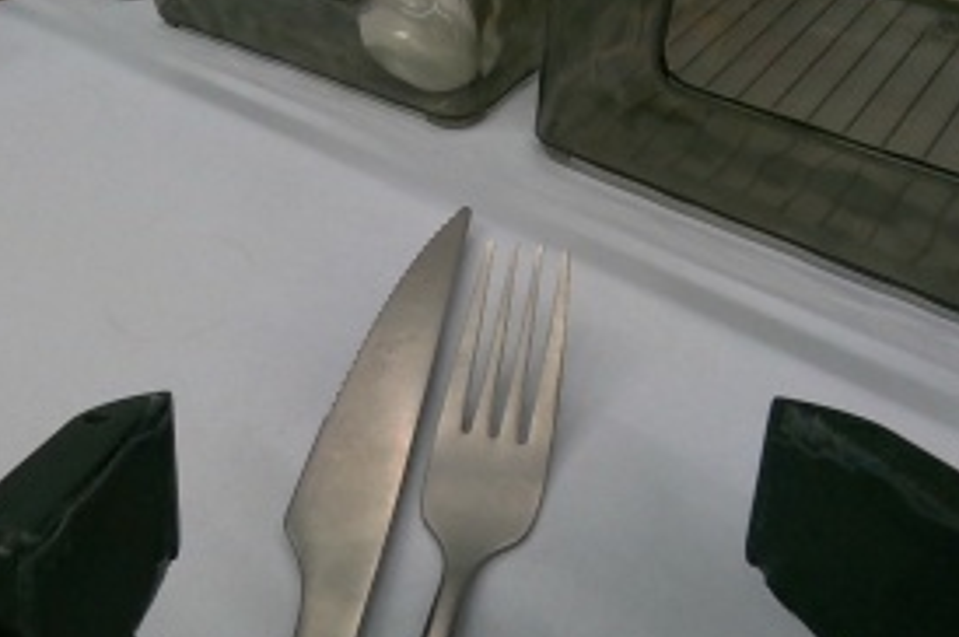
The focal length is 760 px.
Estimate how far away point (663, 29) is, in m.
0.170
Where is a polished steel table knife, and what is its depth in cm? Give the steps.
Location: (344, 505)
Endpoints: (299, 484), (393, 513)
Apparent size = √((393 - 299)² + (513 - 484)²) = 98 px
True size ≈ 2.0 cm
Distance from the camera = focal length · true size / apparent size = 760 · 2.0 / 98 = 15.5 cm
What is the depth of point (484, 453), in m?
0.155
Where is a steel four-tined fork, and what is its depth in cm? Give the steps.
Location: (495, 439)
Endpoints: (425, 516), (524, 537)
Apparent size = √((524 - 425)² + (537 - 516)²) = 101 px
True size ≈ 1.9 cm
Distance from the camera = focal length · true size / apparent size = 760 · 1.9 / 101 = 14.3 cm
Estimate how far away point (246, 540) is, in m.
0.148
